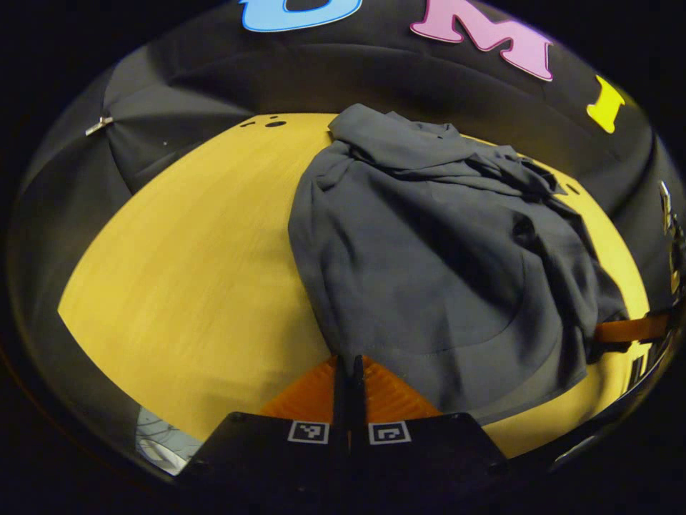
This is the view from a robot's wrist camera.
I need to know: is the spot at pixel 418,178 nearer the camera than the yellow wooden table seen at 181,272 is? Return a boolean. False
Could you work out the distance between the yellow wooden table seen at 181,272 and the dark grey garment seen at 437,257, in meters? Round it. 0.24 m
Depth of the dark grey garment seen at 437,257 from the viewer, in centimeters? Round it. 19 cm
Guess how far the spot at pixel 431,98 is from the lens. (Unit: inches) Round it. 16 in
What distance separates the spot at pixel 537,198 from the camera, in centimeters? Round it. 25 cm
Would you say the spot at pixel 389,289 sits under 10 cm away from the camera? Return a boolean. False
